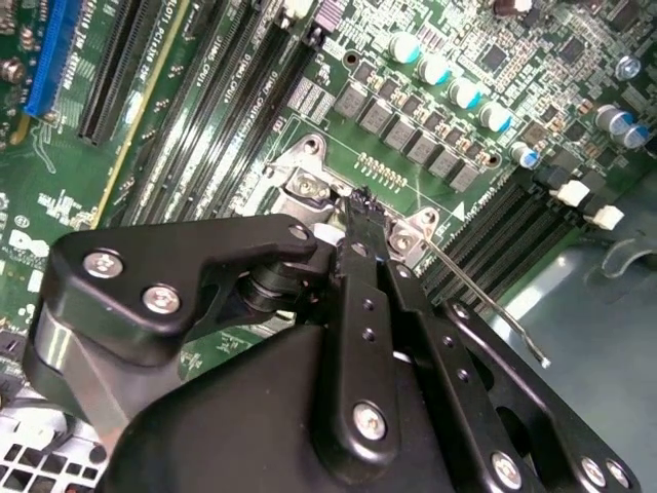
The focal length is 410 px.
<question>Distance of pixel x=580, y=138 from the lens?</question>
<answer>roughly 151 millimeters</answer>
<question>the depth at pixel x=83, y=17?</question>
<answer>roughly 125 millimeters</answer>
<question>distance from camera to pixel x=84, y=406?</question>
<answer>roughly 66 millimeters</answer>
<question>How far back from the lens is pixel x=437, y=195?</question>
<answer>roughly 161 millimeters</answer>
<question>what depth is pixel x=383, y=318 at</question>
<answer>roughly 92 millimeters</answer>
<question>What's the z-distance of pixel x=641, y=197 from the camera?</question>
<answer>roughly 159 millimeters</answer>
<question>camera to pixel x=403, y=362 distance pls</question>
<answer>roughly 93 millimeters</answer>
